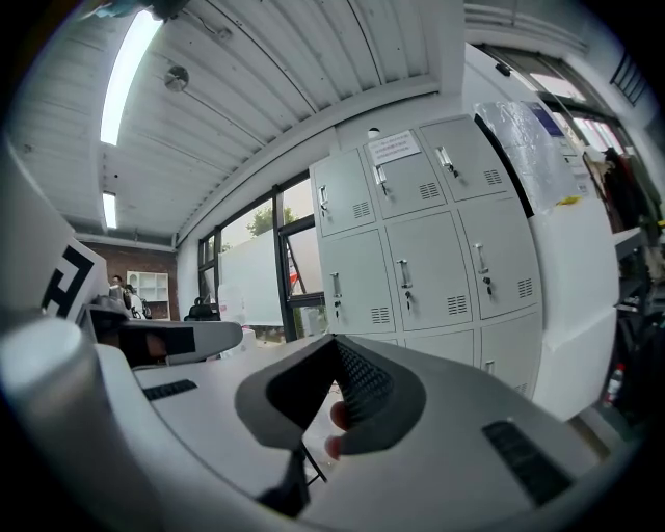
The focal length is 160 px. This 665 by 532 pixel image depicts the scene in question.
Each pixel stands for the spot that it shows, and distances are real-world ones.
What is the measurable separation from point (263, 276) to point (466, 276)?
6.935 feet

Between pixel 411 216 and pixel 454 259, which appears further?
pixel 411 216

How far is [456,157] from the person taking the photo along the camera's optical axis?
1.648 ft

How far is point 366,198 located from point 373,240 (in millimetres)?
195

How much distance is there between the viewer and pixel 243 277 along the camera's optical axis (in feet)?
7.27

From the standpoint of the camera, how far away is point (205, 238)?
10.009 feet

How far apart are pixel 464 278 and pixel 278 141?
211.6 cm

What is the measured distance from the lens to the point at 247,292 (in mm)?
2143

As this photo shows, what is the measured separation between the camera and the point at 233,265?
2.39 m

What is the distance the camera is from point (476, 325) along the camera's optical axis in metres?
0.44

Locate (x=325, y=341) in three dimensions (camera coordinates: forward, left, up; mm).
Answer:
(100, 7, -55)

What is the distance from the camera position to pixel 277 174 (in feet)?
6.02

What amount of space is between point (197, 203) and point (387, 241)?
11.179 ft

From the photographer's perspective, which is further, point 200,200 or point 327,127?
point 200,200

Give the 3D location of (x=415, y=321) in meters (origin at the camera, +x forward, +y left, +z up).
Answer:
(0.540, -0.303, -0.233)

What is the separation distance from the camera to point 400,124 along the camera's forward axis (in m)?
1.08

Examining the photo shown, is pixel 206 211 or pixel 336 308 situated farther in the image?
pixel 206 211
